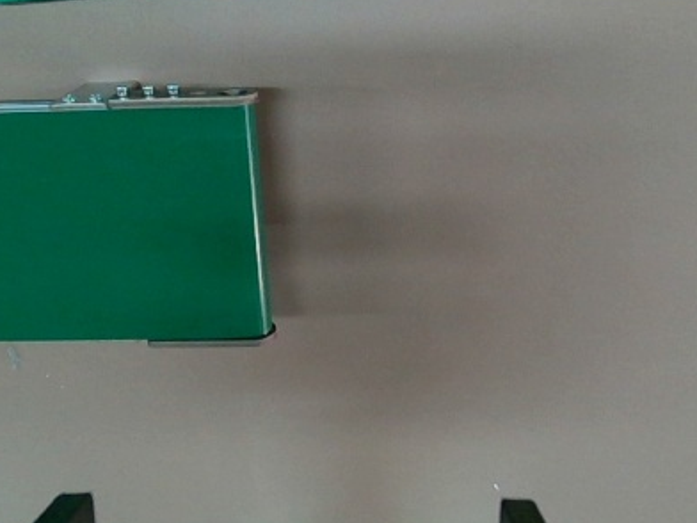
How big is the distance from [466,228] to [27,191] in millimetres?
283

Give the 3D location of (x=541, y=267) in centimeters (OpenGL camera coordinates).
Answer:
(13.9, -0.5, -49.5)

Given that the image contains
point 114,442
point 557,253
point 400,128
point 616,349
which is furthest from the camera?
point 114,442

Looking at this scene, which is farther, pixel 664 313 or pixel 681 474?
pixel 681 474

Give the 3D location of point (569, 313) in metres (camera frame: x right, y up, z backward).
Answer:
(0.164, -0.039, -0.510)

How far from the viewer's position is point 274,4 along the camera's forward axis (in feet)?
1.384

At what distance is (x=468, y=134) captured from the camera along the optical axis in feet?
1.489

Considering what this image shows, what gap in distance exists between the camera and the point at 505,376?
1.756 ft

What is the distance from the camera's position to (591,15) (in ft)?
1.380

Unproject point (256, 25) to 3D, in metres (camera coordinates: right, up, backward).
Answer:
(-0.057, 0.146, -0.428)

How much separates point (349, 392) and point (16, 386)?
0.266 metres

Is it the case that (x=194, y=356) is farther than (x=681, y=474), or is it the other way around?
(x=681, y=474)

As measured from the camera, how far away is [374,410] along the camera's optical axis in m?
0.551

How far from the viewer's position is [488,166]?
18.24 inches

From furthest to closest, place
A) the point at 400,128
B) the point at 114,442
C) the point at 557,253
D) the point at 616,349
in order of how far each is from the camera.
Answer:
the point at 114,442 → the point at 616,349 → the point at 557,253 → the point at 400,128

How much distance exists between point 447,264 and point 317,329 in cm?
10.9

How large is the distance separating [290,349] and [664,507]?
355 mm

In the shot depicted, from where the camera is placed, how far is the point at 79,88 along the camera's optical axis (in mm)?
445

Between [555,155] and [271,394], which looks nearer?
[555,155]

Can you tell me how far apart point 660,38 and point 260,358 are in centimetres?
35.5

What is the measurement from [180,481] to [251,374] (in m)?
0.130

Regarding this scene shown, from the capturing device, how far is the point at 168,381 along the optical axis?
0.543 metres

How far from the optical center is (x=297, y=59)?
1.429 ft
